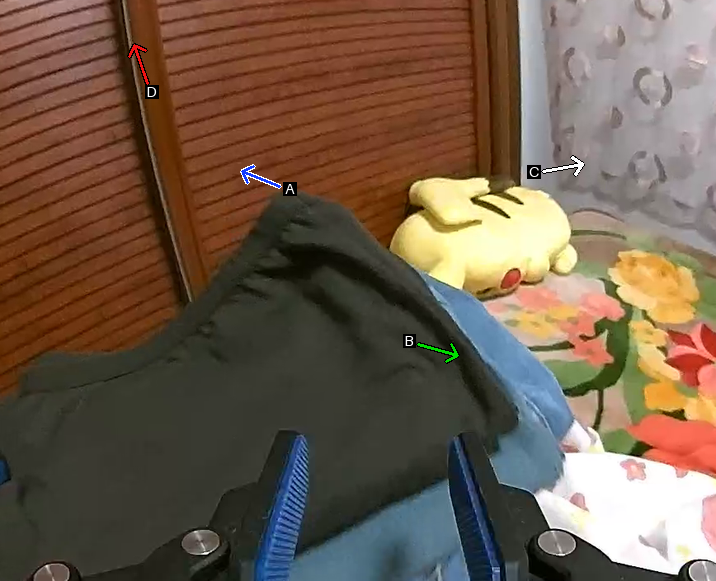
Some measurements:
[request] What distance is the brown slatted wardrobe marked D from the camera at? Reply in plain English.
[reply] From the viewpoint of this photo, the brown slatted wardrobe marked D is 0.565 metres away.
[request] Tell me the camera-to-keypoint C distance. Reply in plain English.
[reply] In camera coordinates, keypoint C has a depth of 1.694 metres.
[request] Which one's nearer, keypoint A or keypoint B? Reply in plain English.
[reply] Measured from the camera, the closer of keypoint A and keypoint B is keypoint B.
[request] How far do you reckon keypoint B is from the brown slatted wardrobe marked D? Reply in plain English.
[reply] In the real scene, keypoint B and the brown slatted wardrobe marked D are separated by 0.584 metres, point to point.
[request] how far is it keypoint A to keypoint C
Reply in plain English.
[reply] The distance from keypoint A to keypoint C is 1.376 metres.
